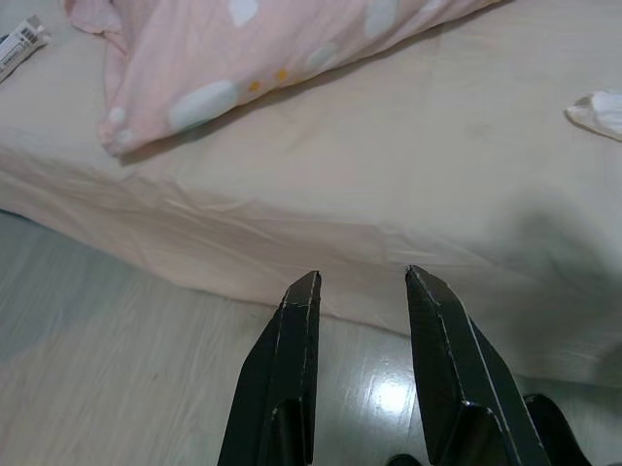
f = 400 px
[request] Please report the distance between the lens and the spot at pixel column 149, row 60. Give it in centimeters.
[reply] About 34.6 cm from the camera.
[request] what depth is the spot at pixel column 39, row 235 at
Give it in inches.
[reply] That's 33.2 in.
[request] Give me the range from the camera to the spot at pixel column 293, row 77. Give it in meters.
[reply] Maybe 0.371 m.
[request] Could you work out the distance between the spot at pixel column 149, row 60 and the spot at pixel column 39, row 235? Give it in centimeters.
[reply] approx 68.7 cm
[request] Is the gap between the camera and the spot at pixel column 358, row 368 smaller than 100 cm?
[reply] yes
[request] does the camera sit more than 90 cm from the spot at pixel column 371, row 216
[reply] no
